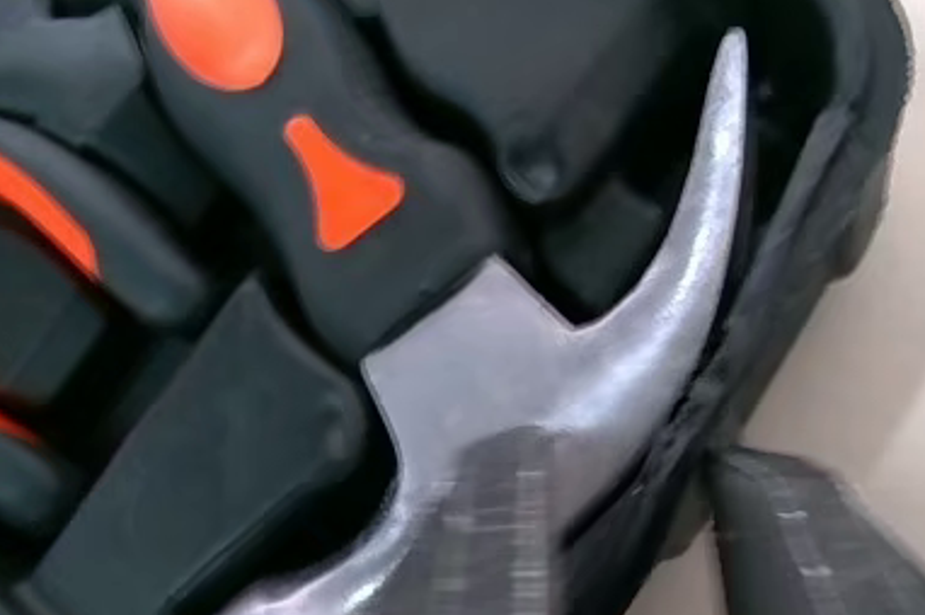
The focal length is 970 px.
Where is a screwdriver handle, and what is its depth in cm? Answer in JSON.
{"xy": [376, 214], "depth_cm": 11.9}
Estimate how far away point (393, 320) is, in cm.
10.6
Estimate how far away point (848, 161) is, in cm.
11.3
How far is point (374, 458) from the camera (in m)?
0.106
